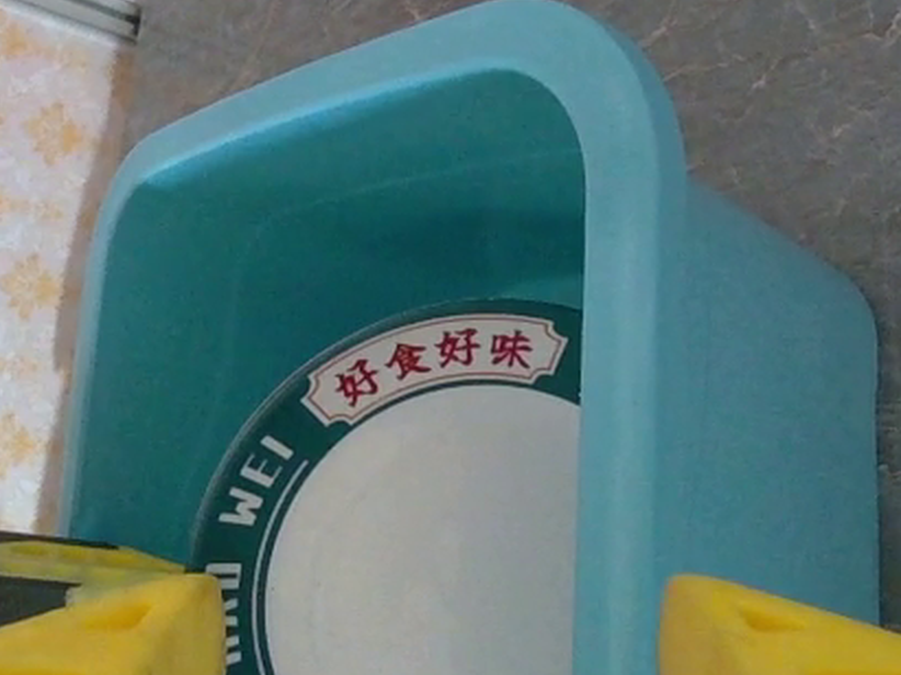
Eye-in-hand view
Which way in the image, up or down, should the robot move the green-rimmed round white plate near 384,535 to put it at the teal rectangular plastic bin near 487,152? Answer: Up.
Along the horizontal axis, is the green-rimmed round white plate near 384,535 left of the end effector? Reply YES or NO. Answer: YES.
quick check: gripper to the left of the teal rectangular plastic bin near 487,152? Reply YES or NO. Answer: YES.
